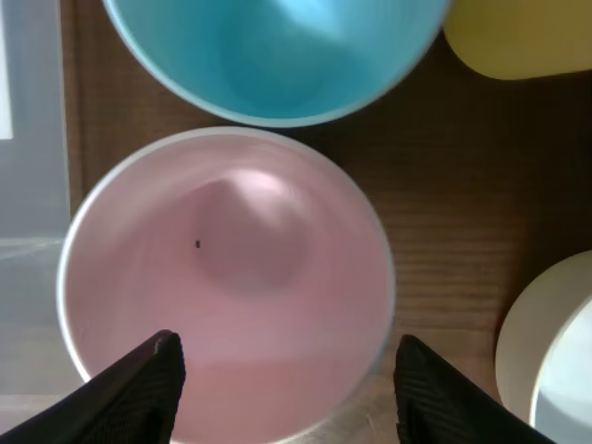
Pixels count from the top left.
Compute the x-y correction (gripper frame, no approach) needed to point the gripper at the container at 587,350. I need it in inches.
Move 5.4 inches right and 2.3 inches down.
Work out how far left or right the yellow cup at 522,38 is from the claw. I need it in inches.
For the yellow cup at 522,38: 2.7 inches right.
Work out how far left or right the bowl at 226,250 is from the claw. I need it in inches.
For the bowl at 226,250: 1.0 inches left.
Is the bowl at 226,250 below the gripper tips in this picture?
No.
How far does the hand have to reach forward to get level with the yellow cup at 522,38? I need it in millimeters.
I'd say 54 millimeters.
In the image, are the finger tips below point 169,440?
No.
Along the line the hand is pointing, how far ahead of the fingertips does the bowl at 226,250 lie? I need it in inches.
About 3.0 inches along the axis.
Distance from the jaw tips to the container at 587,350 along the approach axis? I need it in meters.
That'd be 0.068 meters.
